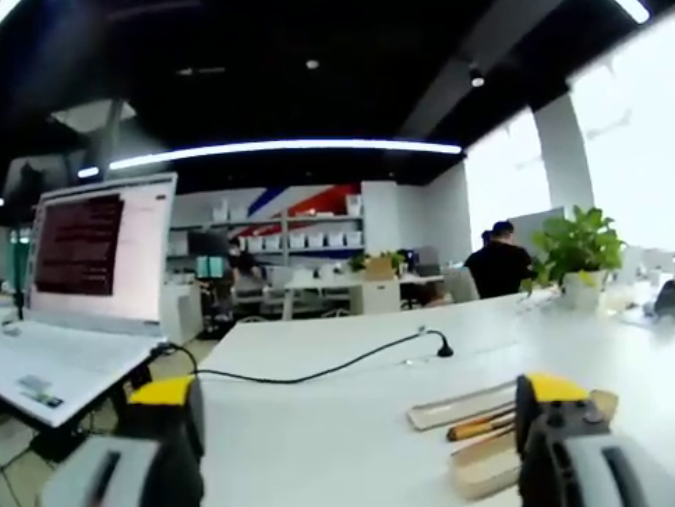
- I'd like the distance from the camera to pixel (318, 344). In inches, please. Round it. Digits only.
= 29
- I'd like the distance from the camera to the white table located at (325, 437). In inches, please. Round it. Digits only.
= 12
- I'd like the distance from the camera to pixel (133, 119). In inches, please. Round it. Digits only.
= 101
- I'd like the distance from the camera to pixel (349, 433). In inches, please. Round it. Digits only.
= 12
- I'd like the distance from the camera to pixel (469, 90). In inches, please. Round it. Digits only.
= 101
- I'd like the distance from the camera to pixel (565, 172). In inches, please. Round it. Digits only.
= 86
